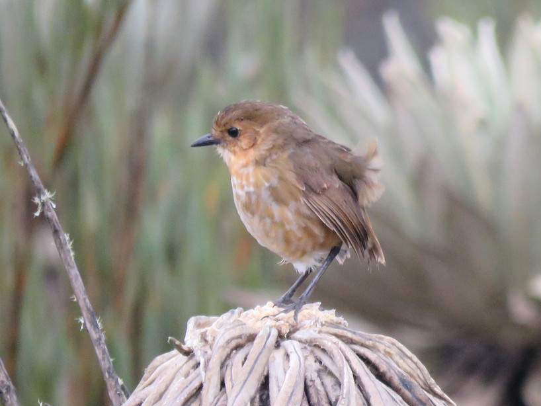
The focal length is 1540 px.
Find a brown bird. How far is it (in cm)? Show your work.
Pixel: (297, 190)
Opposite edges: (230, 106), (370, 262)
Apparent size = sqrt((370 - 230)^2 + (262 - 106)^2) = 210 px
Actual size ≈ 14.5 cm
Depth = focal length * actual size / apparent size = 1540 * 14.5 / 210 = 106.3 cm
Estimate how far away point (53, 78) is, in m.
1.059
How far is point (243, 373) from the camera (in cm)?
77.1
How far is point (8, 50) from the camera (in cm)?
107.7
